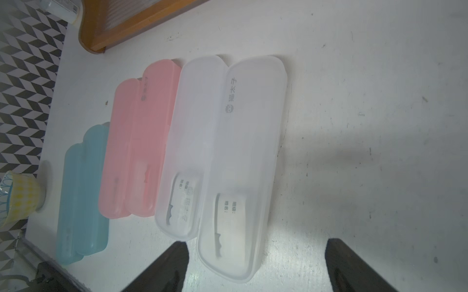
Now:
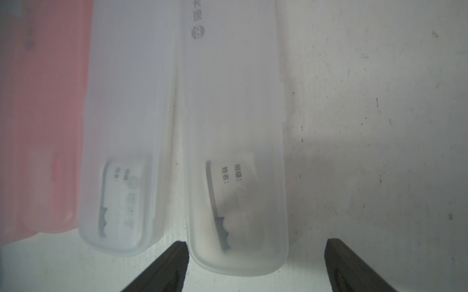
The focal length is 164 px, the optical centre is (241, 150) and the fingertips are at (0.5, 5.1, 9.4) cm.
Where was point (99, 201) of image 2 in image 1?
[169, 200]
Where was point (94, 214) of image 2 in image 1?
[165, 208]
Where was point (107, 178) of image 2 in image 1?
[175, 185]
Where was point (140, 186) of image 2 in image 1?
[193, 194]
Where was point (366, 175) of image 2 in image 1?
[358, 210]
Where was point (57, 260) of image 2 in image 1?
[138, 234]
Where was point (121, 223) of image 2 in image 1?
[179, 217]
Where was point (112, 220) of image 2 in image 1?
[174, 214]
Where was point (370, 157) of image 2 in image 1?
[362, 195]
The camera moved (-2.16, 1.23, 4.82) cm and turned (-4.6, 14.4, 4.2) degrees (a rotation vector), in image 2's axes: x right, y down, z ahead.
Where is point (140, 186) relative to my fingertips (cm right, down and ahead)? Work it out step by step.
Match in image 1: (193, 194)
Lens distortion: small
Without the rotation = (193, 194) rotated by (4.6, -14.4, -4.2) degrees = (149, 189)
Disparity in x = 149 - 140 = 9 px, too small to triangulate
Estimated depth ≈ 13.0 cm
Right of the camera ≈ -8.1 cm
Down from the camera ≈ 2.7 cm
From the fingertips = (right, down, depth) - fingertips = (-8.1, 2.7, 13.0) - (0.5, 5.1, 9.4) = (-8.6, -2.4, 3.6) cm
Between the fingers? no
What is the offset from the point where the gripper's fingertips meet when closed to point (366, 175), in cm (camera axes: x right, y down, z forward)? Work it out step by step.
Match in image 1: (358, 210)
Lens distortion: small
Without the rotation = (358, 210) rotated by (4.6, -14.4, -4.2) degrees = (305, 183)
Disparity in x = 305 - 366 = -61 px
Pixels from centre = 305 - 241 = 64 px
Depth = (focal length × move right - pixels from centre × move ahead) / disparity = (164 × (-2.16) - 64 × 4.82) / (-61) = (-354.24 - 308.48) / (-61) = -662.72 / (-61) = 10.9 cm
Right of the camera = (x - centre x) × depth / focal length = (366 - 241) × 10.9 / 164 = 8.3 cm
Down from the camera = (y - centre y) × depth / focal length = (175 - 150) × 10.9 / 164 = 1.7 cm
From the fingertips = (right, down, depth) - fingertips = (8.3, 1.7, 10.9) - (0.5, 5.1, 9.4) = (7.8, -3.4, 1.5) cm
Between the fingers? no
